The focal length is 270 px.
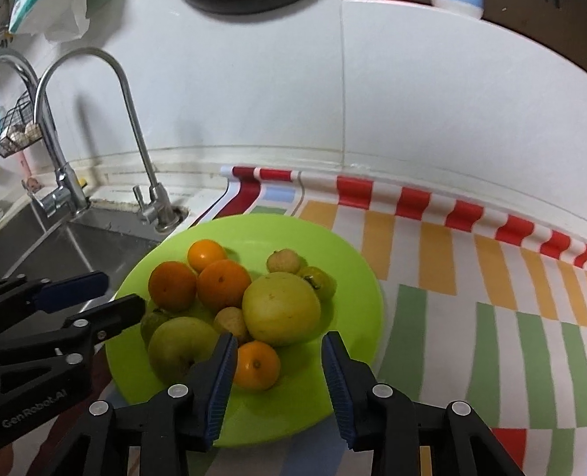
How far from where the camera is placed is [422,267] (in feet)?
0.79

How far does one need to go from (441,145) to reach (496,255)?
137mm

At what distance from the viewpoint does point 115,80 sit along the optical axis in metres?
0.33

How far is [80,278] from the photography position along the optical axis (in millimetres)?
139

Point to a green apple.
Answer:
(180, 350)

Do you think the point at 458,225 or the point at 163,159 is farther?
the point at 163,159

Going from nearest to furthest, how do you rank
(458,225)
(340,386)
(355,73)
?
1. (340,386)
2. (355,73)
3. (458,225)

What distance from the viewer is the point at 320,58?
250mm

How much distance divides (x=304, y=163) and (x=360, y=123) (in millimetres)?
86

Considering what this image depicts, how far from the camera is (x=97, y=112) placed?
385 mm

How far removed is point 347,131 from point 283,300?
0.22m

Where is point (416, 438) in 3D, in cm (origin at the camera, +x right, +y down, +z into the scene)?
(3.0, 4.6, 4.6)

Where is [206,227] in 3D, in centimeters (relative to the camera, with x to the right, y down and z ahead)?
(-9.0, -1.2, 27.5)

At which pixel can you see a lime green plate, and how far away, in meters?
(359, 280), 0.211 meters

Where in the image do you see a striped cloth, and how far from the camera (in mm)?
(497, 338), 172 mm

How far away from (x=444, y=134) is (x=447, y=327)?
20.1 centimetres

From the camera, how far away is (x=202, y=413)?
0.06 meters

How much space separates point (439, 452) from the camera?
49mm

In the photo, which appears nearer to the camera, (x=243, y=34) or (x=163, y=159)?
(x=243, y=34)

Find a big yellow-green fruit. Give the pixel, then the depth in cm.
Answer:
[281,308], 15.7 cm

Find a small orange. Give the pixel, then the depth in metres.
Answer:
(255, 364), 0.141 metres

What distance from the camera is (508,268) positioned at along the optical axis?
0.762 ft
